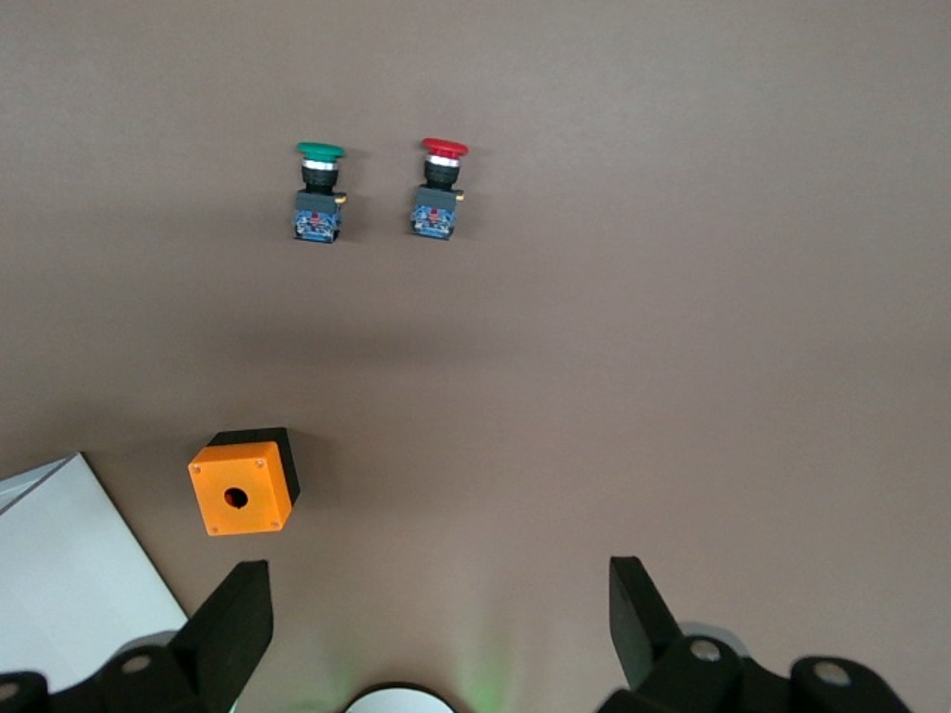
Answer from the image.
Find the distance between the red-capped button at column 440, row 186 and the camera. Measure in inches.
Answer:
18.9 inches
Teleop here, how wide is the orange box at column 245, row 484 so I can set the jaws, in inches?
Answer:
3.6 inches
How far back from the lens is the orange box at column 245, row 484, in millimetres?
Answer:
522 millimetres
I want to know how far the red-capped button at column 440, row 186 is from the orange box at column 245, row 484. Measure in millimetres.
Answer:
319 millimetres
